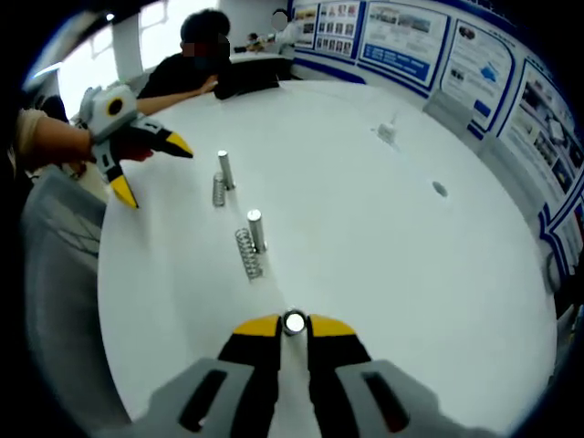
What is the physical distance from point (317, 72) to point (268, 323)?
380.2 cm

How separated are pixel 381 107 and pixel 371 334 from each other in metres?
0.70

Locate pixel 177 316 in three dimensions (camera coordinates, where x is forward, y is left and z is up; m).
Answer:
(0.150, 0.117, -0.090)

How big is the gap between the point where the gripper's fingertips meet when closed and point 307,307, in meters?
0.05

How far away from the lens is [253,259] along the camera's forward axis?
19.1 centimetres

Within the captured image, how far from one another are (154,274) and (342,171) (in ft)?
0.98

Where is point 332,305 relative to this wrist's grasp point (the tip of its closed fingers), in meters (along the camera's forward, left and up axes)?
(0.048, -0.032, -0.016)

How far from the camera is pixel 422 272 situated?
0.20 meters

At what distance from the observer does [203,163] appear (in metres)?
0.28

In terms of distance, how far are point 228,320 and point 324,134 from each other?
1.173 ft

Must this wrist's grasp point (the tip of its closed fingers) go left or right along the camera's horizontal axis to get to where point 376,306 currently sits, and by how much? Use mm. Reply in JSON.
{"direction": "right", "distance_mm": 80}

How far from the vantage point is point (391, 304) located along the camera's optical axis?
17.5 cm

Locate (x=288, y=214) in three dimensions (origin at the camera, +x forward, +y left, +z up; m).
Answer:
(0.232, 0.008, 0.013)

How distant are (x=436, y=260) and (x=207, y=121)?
0.53 metres

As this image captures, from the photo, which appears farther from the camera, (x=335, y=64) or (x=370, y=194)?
(x=335, y=64)

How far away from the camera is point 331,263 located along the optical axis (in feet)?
0.66

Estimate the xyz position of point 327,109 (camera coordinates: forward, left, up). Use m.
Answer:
(0.449, -0.087, 0.317)

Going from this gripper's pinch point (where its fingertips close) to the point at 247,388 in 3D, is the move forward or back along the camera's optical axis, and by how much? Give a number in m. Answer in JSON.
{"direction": "back", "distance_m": 0.082}

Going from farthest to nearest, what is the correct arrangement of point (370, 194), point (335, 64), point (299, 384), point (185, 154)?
point (335, 64) > point (370, 194) > point (185, 154) > point (299, 384)

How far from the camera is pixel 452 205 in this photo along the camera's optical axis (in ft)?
0.91

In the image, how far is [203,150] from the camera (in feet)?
1.00

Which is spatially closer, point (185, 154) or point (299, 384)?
point (299, 384)

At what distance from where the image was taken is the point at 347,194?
260mm

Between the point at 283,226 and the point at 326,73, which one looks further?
the point at 326,73

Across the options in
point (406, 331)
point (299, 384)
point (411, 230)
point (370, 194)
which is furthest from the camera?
point (370, 194)

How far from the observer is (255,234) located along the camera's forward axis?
0.17 metres

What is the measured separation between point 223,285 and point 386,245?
0.19 m
